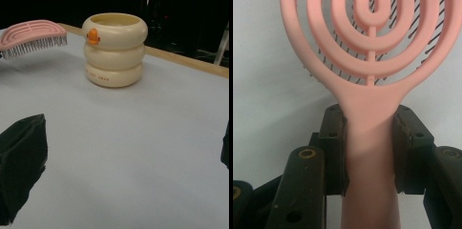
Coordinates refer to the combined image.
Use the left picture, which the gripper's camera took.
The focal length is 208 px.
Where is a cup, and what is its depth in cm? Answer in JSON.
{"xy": [114, 48], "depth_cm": 29.8}
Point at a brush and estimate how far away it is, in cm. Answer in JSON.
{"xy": [33, 35], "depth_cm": 34.5}
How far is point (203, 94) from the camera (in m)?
0.337
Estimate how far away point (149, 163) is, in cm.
22.6
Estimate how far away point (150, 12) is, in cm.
164.7
